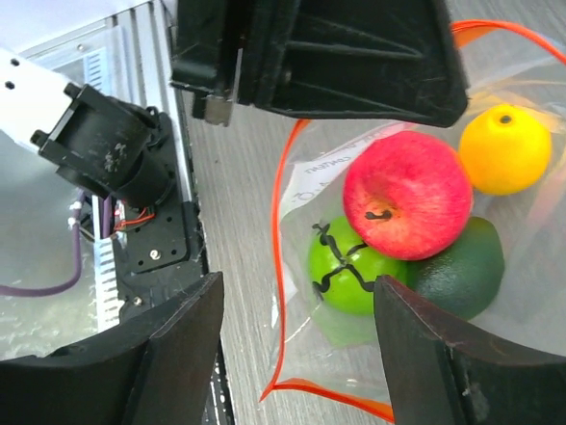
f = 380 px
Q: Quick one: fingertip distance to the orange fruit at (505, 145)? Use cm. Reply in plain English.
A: Around 21 cm, I'd say.
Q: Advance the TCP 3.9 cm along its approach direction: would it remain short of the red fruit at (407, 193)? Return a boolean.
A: true
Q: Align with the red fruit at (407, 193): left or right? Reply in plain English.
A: Right, I think.
